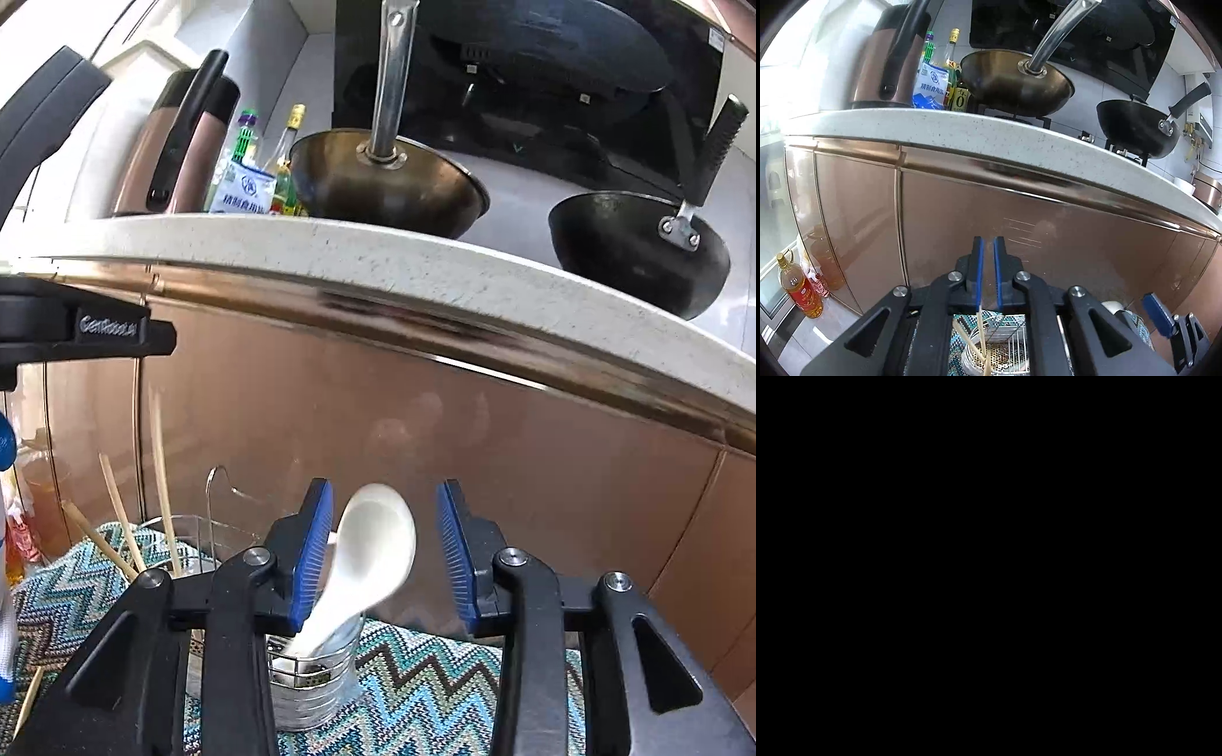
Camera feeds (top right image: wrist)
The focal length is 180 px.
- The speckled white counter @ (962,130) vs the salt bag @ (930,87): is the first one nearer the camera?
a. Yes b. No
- a
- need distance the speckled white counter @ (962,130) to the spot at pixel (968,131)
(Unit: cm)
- 0.8 cm
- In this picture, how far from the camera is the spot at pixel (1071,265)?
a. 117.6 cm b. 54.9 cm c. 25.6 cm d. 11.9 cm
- c
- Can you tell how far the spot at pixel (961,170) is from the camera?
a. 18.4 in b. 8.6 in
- b
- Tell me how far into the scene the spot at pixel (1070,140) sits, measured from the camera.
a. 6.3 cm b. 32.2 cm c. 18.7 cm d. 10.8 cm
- c
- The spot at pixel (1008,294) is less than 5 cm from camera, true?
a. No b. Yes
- a
